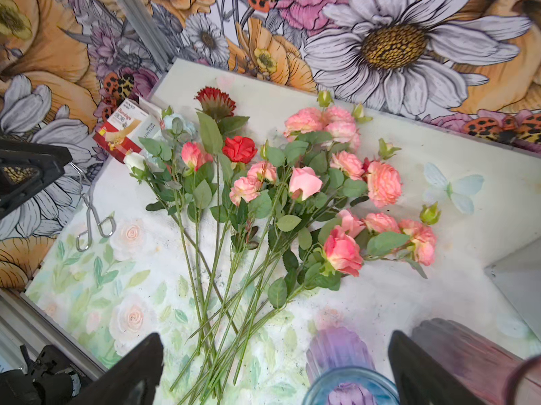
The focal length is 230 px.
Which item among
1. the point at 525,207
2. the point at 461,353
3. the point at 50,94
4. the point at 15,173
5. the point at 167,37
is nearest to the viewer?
the point at 15,173

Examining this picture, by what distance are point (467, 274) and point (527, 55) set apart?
0.319 metres

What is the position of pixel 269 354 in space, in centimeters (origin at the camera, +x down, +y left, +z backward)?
(25.7, 0.1, -40.0)

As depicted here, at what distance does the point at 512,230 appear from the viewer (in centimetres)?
39.1

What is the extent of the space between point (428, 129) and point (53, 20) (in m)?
0.800

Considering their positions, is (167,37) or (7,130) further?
(167,37)

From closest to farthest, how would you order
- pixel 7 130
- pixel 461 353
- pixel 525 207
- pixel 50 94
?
pixel 461 353 → pixel 525 207 → pixel 7 130 → pixel 50 94

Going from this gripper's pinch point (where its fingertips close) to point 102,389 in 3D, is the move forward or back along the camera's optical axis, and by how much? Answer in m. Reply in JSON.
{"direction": "back", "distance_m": 0.028}

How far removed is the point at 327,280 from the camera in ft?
1.272

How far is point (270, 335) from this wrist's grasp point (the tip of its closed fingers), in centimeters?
36.2

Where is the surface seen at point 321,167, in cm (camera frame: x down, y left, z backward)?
(-6.1, -10.0, -44.2)

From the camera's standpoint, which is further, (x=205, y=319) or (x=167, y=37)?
(x=167, y=37)

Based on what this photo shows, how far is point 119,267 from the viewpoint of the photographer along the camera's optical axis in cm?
50.8

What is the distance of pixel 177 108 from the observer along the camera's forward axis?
0.629 meters

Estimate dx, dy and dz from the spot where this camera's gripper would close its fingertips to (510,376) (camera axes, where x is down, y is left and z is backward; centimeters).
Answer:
(7.9, -19.6, -8.5)

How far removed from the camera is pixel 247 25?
0.506 meters

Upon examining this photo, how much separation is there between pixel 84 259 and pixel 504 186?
2.924 ft

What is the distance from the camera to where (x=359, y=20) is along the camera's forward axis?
0.393 metres

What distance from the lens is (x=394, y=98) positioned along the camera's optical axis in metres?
0.490

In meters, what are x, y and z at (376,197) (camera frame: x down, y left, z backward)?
(-0.006, -0.184, -0.390)

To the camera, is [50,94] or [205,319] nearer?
[205,319]

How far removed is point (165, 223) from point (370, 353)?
0.476 meters

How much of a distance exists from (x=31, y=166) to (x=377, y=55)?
0.509 meters

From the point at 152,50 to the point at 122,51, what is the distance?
0.282ft

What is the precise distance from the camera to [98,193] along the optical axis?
0.583 meters

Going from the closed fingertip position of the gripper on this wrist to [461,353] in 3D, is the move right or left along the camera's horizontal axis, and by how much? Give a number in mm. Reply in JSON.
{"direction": "right", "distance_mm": 236}

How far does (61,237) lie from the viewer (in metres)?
0.563
